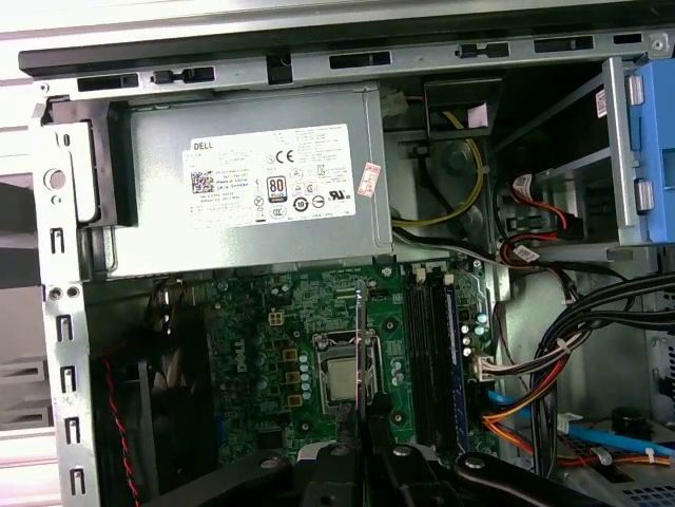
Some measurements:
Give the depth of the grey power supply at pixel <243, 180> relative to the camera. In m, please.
0.193 metres

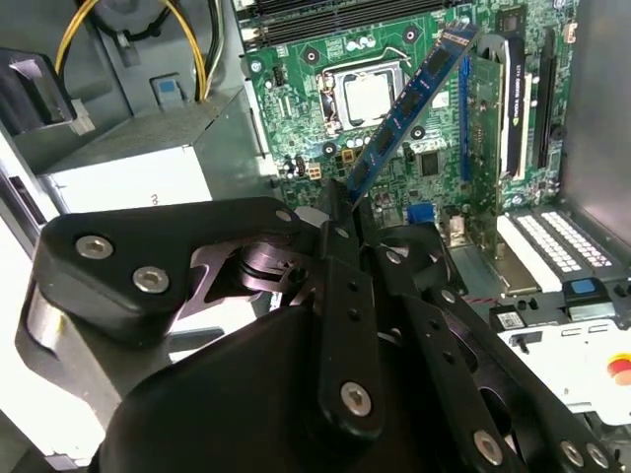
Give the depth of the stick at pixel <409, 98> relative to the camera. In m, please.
0.155 metres

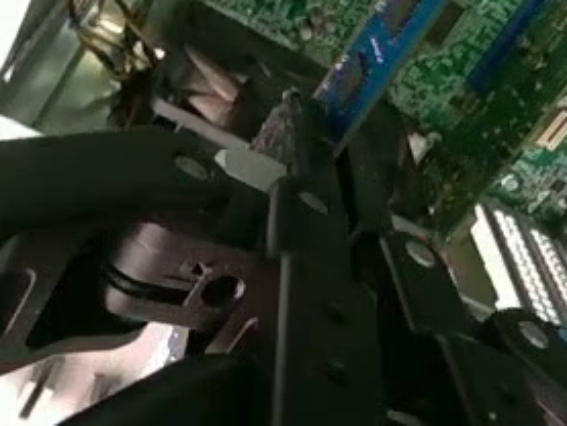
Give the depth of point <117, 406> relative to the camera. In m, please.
0.077 metres

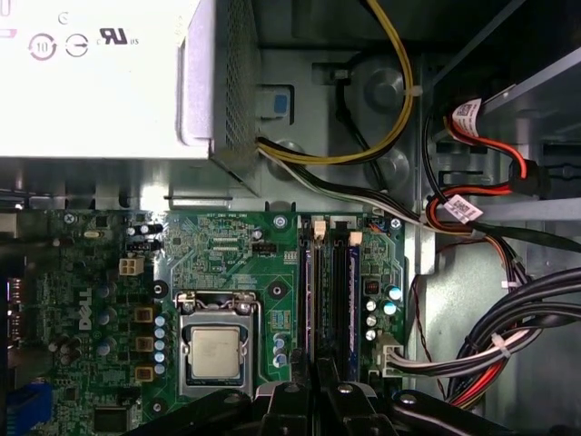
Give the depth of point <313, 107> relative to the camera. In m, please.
0.236 metres

